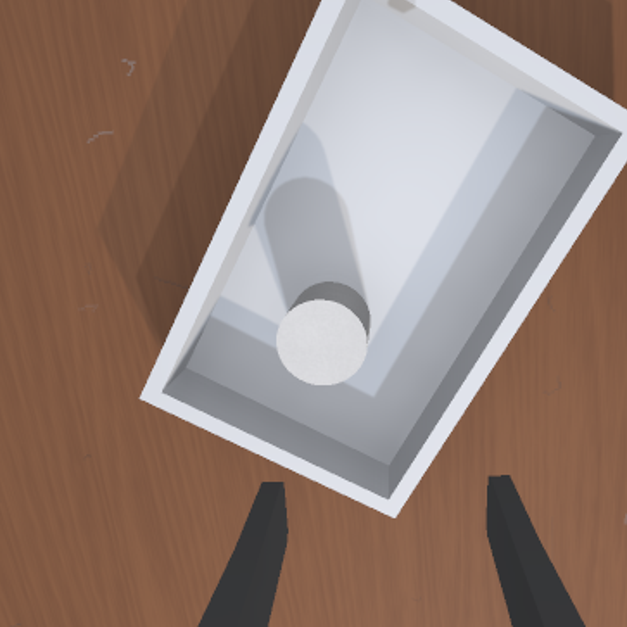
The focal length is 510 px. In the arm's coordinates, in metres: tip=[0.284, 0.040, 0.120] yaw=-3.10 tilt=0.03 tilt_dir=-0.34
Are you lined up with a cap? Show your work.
Cap: pixel (325, 334)
Going straight down, the gripper lands at: (389, 355)
Gap right in the image ~ -0.015 m
Gap up in the image ~ 0.015 m
Image right, in the arm's axes = (cos(yaw), sin(yaw)) = (cos(-3.10), sin(-3.10)) = (-0.999, -0.042)
Image up, in the arm's axes = (-sin(yaw), cos(yaw)) = (0.042, -0.999)
Move = gap right * image right + gap up * image up = -0.015 * (-0.999, -0.042) + 0.015 * (0.042, -0.999) = (0.016, -0.014) m
New position = tip + move = (0.284, 0.040) + (0.016, -0.014) = (0.300, 0.026) m
Distance to move = sqrt(0.016**2 + (-0.014)**2) = 0.021 m
Lined up (within 0.02 m)? 0.021 >= 0.02, so no
